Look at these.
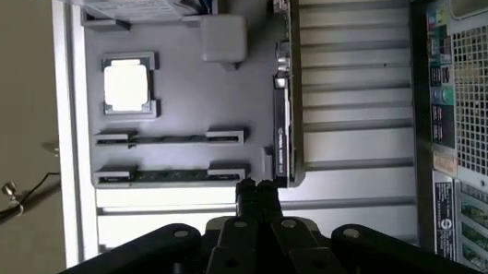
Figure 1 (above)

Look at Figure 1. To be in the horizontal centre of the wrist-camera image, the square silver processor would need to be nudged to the right.
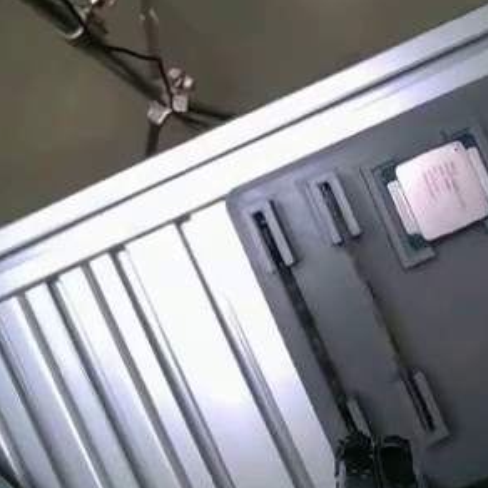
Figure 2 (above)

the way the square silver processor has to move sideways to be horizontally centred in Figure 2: left.
